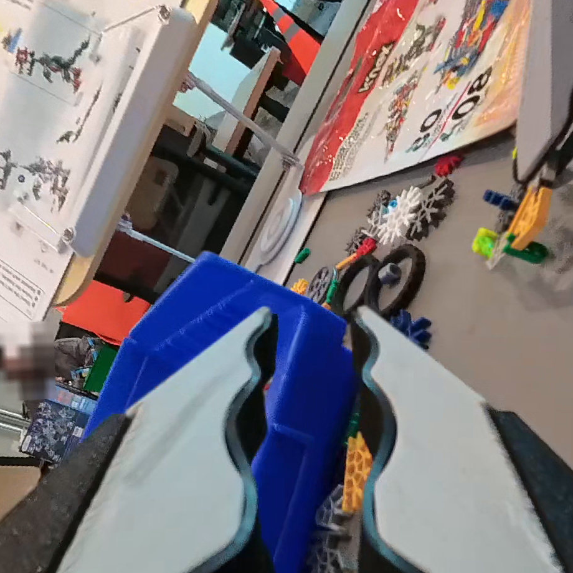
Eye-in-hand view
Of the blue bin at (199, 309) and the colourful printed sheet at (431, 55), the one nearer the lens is the blue bin.
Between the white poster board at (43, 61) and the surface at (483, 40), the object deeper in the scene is the white poster board at (43, 61).
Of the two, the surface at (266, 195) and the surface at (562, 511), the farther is the surface at (266, 195).
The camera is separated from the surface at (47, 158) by 50 cm.
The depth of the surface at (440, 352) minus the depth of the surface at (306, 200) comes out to -29 cm.
